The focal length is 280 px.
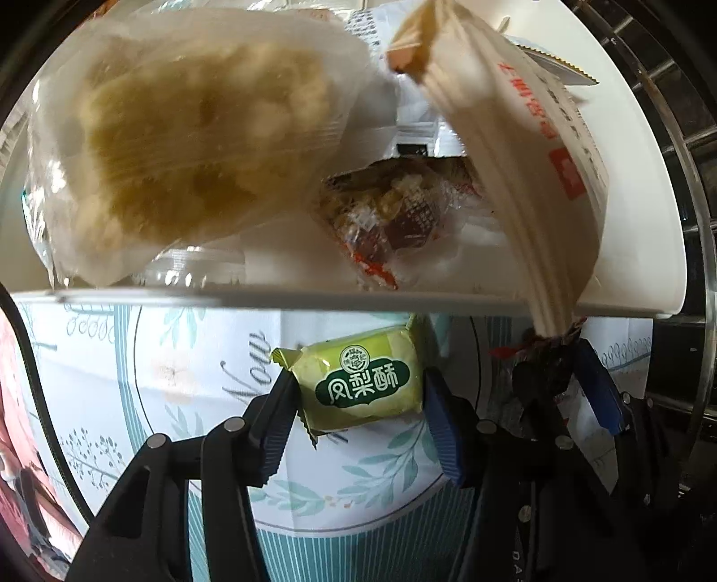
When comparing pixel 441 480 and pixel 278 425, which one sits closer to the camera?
pixel 278 425

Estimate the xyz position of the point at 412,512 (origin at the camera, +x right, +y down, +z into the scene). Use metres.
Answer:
(0.030, 0.112, 0.114)

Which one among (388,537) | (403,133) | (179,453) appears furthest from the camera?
(388,537)

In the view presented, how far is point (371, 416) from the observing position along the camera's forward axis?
0.096 m

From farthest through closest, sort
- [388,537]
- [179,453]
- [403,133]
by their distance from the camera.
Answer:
[388,537] > [403,133] > [179,453]

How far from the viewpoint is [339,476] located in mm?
113

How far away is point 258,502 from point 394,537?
7.8 centimetres

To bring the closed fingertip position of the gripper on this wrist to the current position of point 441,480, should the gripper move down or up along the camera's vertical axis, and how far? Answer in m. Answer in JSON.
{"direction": "down", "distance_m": 0.056}

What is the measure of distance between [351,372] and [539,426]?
7.2 centimetres

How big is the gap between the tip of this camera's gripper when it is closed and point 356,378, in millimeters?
35

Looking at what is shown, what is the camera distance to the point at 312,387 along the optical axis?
9.6cm

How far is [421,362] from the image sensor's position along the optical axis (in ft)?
0.340

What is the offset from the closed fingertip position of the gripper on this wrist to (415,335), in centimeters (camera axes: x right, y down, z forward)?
(2.3, -2.2, -2.7)

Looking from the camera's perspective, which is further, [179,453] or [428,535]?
[428,535]

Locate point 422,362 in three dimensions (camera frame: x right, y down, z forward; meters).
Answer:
(0.026, 0.023, 0.105)

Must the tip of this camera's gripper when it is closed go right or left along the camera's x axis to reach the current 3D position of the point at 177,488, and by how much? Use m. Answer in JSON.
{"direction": "left", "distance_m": 0.048}

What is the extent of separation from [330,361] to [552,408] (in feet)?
0.272

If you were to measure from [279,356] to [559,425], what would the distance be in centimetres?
10.5

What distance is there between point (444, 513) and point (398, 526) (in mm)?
27

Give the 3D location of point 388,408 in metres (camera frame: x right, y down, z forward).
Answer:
(0.012, 0.039, 0.097)

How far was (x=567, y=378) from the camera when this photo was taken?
9.8cm

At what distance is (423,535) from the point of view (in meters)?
0.114

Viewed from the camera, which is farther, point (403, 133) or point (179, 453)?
point (403, 133)

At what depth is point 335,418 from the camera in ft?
0.313

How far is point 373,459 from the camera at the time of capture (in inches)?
4.45

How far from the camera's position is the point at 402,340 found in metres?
0.100
